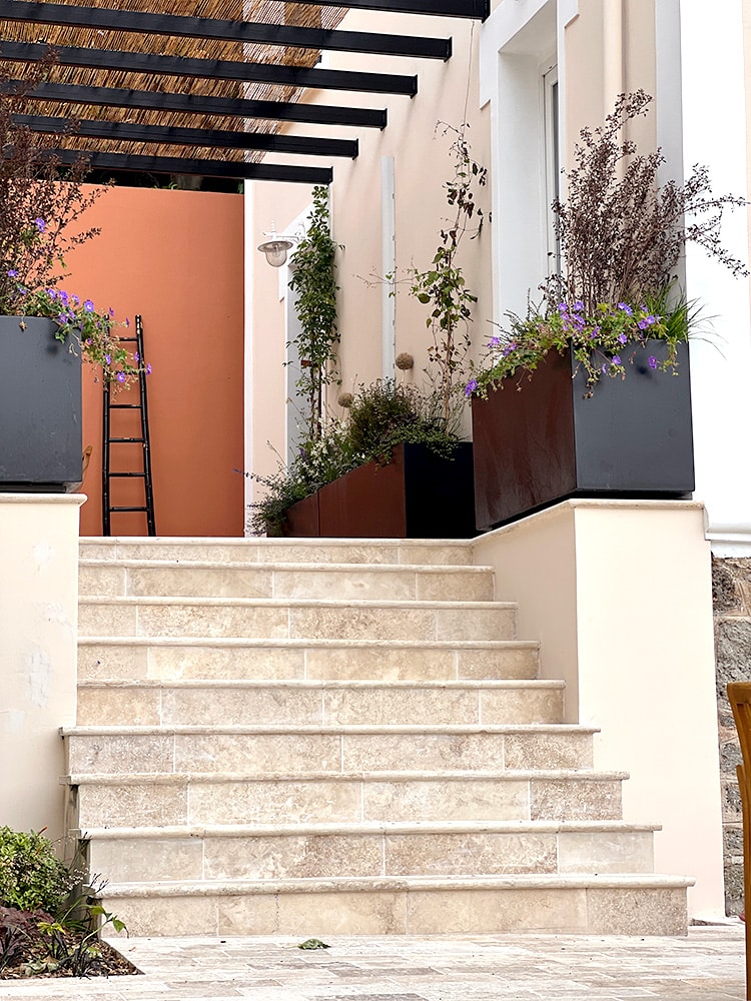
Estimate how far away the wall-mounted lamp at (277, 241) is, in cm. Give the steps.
Opposite edges: (271, 220), (277, 268)
Actual size ≈ 33.5 cm
Size in pixels = sqrt((277 - 271)^2 + (268 - 220)^2) = 48 px
Focal length ≈ 1410 px
Distance from the camera = focal length * actual size / size in pixels = 1410 * 33.5 / 48 = 984.1 cm
